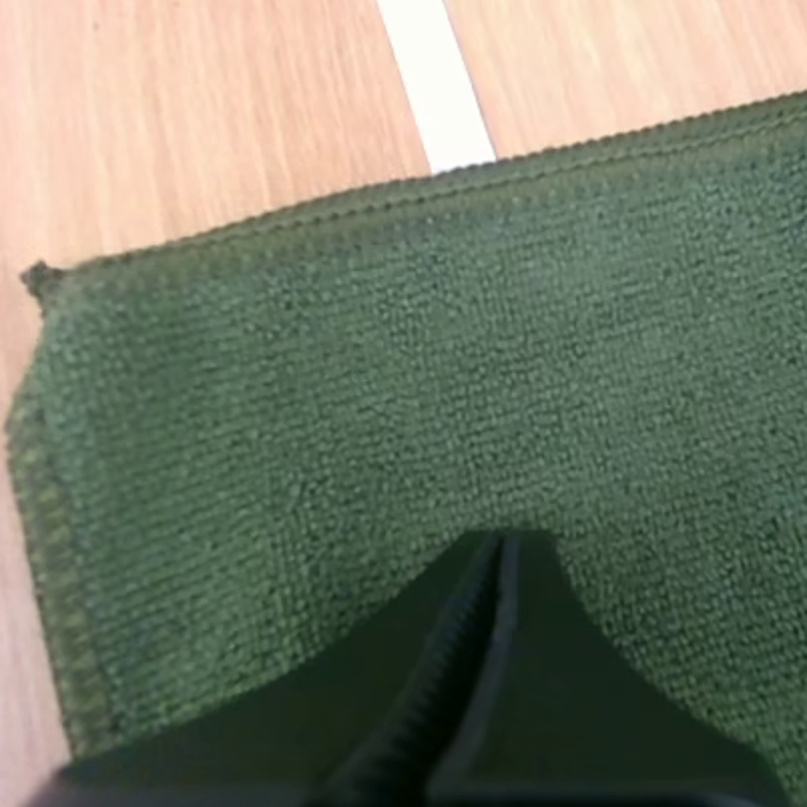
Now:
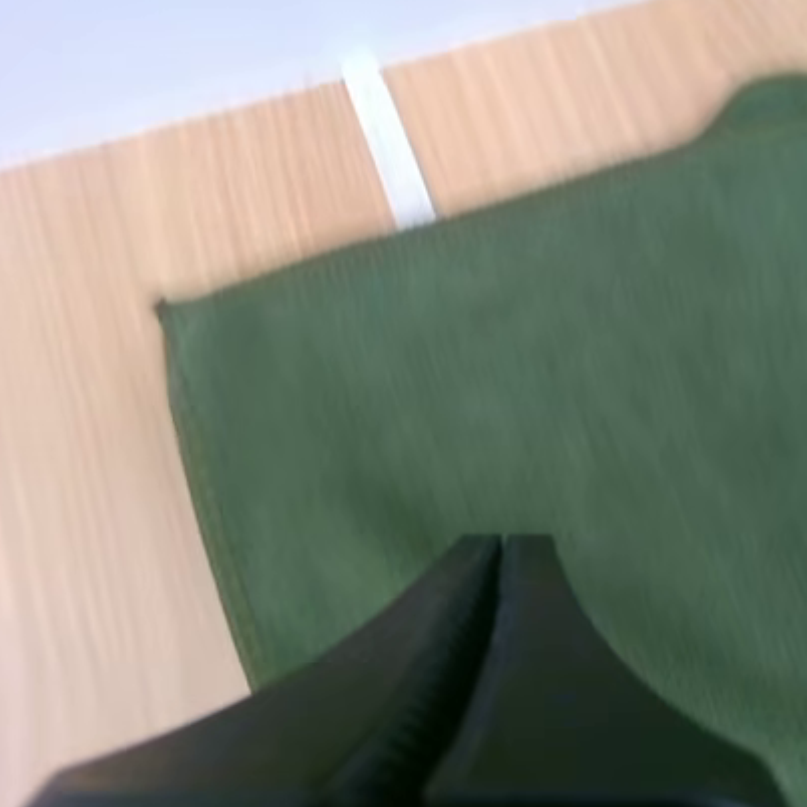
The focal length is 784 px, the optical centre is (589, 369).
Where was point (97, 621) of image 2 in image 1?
out of view
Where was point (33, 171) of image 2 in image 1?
out of view
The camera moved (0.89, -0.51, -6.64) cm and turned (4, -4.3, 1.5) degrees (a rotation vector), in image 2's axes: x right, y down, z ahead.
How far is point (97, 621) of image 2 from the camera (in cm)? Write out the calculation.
Same point in image 1: out of view, so can't triangulate
Estimated depth ≈ 18.4 cm
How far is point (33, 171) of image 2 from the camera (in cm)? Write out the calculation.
Same point in image 1: out of view, so can't triangulate
Estimated depth ≈ 21.4 cm
